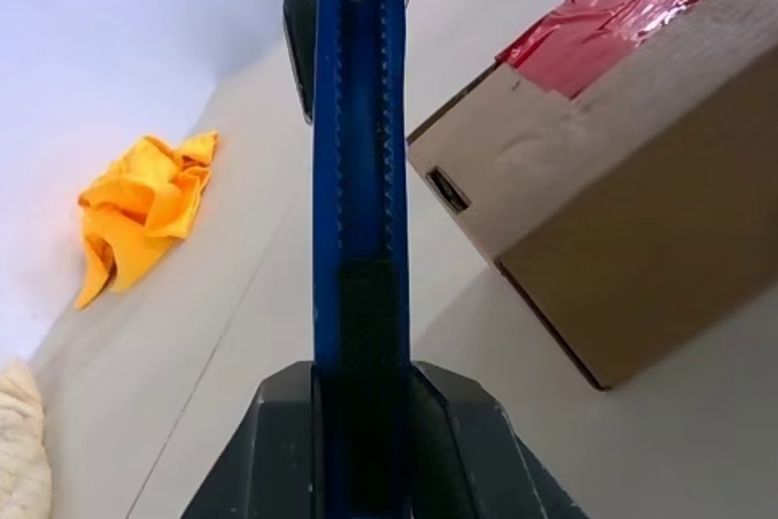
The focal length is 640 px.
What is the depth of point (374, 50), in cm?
9.7
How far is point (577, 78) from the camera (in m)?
0.174
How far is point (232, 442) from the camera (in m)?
0.072
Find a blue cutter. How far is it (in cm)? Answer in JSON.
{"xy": [360, 195], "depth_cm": 9.3}
